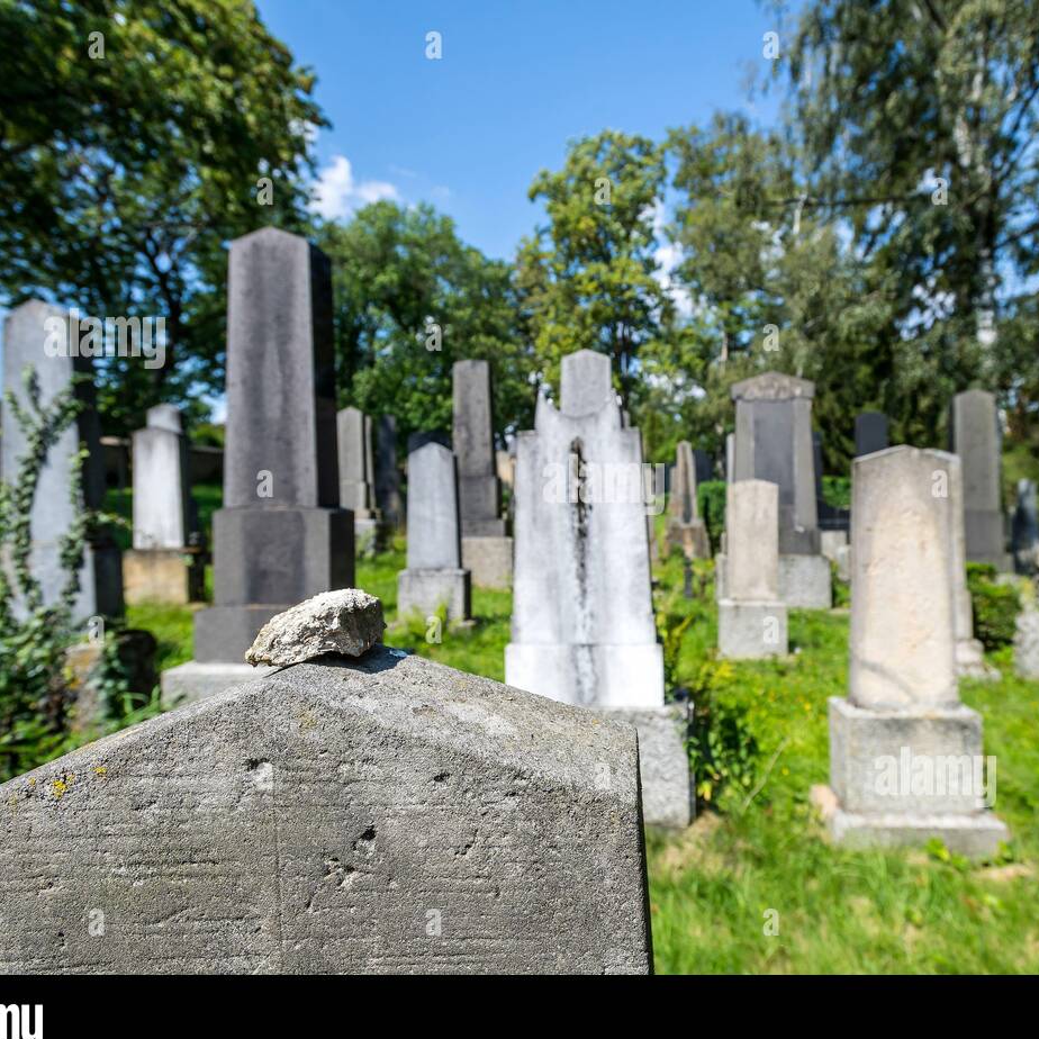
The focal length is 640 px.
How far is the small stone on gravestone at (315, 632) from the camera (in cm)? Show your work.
Opposite edges: (247, 649), (384, 631)
Actual size ≈ 27.7 cm
Apparent size = √((384 - 247)² + (649 - 631)²) = 138 px
Depth = focal length · actual size / apparent size = 640 · 27.7 / 138 = 128.5 cm
